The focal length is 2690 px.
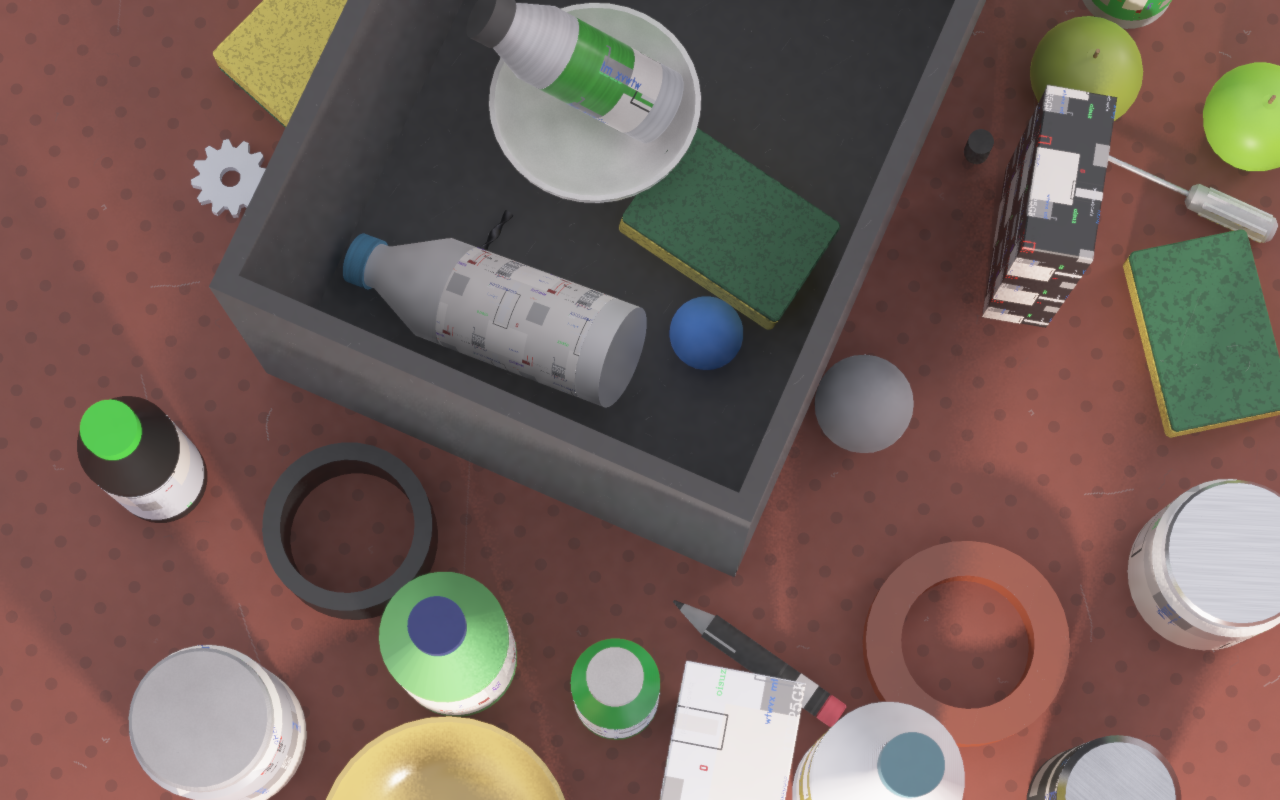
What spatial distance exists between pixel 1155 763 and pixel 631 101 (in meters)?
0.462

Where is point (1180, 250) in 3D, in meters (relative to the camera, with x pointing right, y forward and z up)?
(0.316, 1.573, 0.087)

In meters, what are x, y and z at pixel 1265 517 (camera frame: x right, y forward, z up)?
(0.341, 1.468, -0.064)

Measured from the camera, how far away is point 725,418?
5.171ft

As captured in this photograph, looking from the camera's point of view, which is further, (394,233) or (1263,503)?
(394,233)

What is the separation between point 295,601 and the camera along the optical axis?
155.8 centimetres

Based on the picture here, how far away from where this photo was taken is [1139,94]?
1617mm

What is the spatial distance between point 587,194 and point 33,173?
1.118 ft

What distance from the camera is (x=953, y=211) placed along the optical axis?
160.3 centimetres

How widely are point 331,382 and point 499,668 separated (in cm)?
19.4

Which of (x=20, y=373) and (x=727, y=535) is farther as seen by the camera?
(x=20, y=373)

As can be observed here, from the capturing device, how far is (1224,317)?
1.566m

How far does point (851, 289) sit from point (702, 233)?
188 millimetres

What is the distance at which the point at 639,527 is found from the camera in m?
1.532

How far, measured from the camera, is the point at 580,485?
1474 millimetres

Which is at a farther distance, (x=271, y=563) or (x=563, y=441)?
(x=271, y=563)

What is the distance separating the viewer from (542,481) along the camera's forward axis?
4.994 ft
